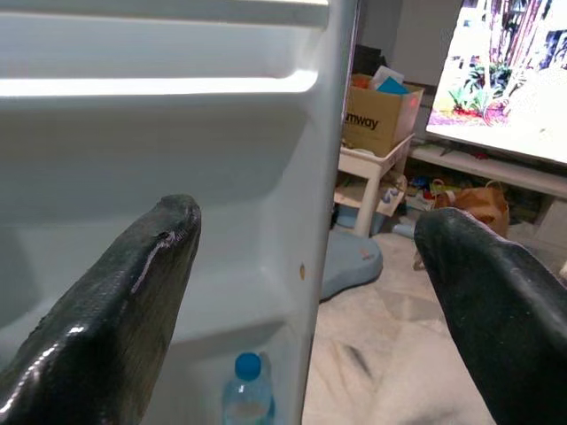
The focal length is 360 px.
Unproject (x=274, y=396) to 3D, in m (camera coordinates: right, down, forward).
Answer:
(-0.009, 0.222, 0.423)

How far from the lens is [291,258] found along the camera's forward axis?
321 mm

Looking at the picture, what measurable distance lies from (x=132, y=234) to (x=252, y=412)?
16.33 inches

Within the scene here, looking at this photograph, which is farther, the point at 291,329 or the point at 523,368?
the point at 291,329

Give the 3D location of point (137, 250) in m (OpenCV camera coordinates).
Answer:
(-0.028, 0.008, 0.068)

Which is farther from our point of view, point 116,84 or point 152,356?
point 116,84

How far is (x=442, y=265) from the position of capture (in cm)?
8.9

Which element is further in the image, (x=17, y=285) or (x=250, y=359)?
(x=250, y=359)

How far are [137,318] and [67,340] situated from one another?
1.1 centimetres

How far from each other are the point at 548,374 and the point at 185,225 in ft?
0.245

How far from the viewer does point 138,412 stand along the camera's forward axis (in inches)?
2.71

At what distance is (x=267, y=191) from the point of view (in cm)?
32.5

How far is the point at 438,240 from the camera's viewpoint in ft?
0.299

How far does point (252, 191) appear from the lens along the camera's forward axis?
1.065ft

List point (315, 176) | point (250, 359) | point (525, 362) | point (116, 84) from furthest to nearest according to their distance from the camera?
point (250, 359) → point (315, 176) → point (116, 84) → point (525, 362)

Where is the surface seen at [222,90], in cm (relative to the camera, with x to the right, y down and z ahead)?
(-3.6, -7.3, 21.9)

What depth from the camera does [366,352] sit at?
3.453ft

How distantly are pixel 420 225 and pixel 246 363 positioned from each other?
0.349m

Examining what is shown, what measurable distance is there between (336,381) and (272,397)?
0.617 m

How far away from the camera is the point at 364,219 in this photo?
146.7 centimetres

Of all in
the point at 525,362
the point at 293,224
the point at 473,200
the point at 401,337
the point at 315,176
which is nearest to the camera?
the point at 525,362

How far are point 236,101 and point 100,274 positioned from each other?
183 millimetres

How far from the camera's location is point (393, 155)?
1.462 m
